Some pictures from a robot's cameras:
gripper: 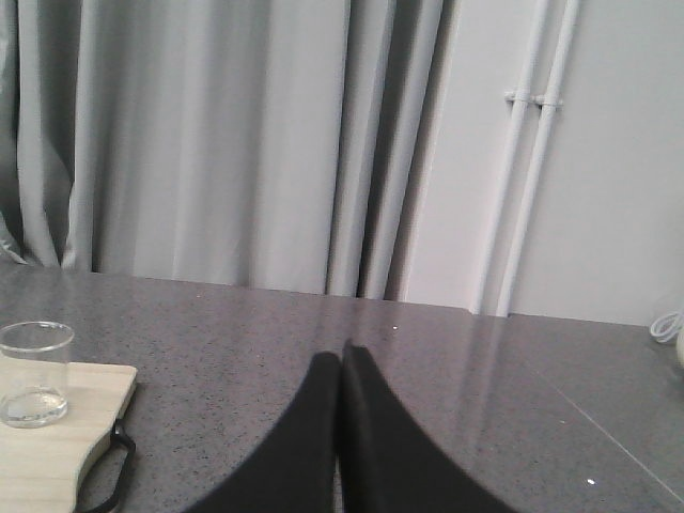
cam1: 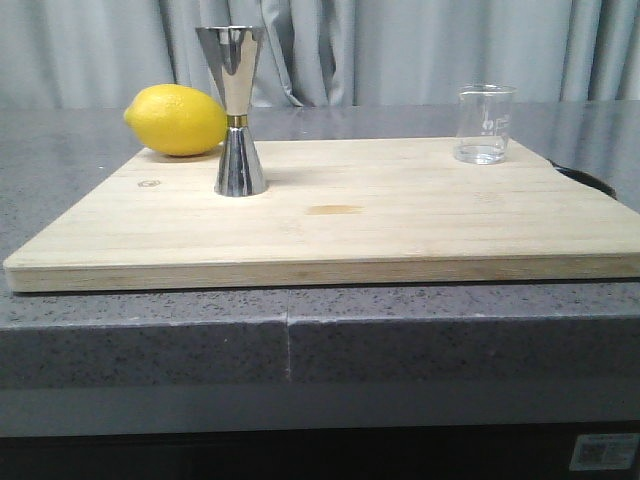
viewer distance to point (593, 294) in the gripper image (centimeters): 91.2
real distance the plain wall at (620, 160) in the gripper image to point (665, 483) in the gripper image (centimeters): 55.5
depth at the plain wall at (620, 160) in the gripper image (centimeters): 86.0
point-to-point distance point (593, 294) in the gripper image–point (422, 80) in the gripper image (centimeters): 47.4
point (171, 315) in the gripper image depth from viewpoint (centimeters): 65.4
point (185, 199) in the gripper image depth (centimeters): 76.6
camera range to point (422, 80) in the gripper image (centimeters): 78.6
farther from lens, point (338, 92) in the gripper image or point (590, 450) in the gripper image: point (338, 92) in the gripper image
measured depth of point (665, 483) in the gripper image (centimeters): 46.0
